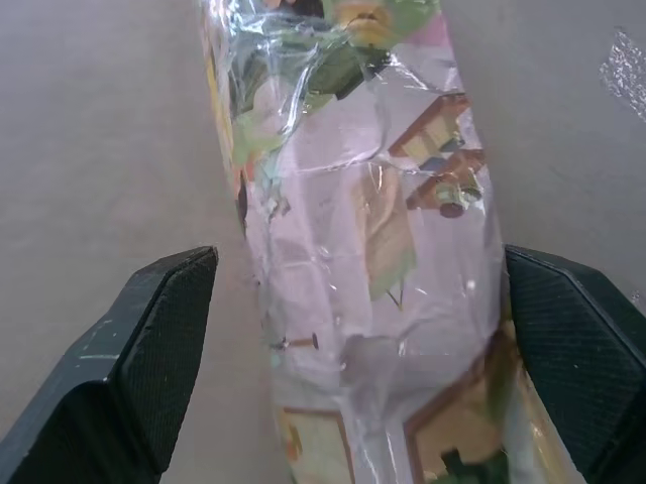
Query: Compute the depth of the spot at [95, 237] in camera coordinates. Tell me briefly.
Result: Looking through the camera, the spot at [95, 237] is about 5in away.
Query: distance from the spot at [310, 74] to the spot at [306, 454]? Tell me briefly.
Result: The direct distance between the spot at [310, 74] and the spot at [306, 454] works out to 3in.
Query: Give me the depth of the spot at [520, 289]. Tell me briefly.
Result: From the lens, the spot at [520, 289] is about 3in away.
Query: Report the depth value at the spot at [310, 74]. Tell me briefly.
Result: The distance between the lens and the spot at [310, 74] is 3in.
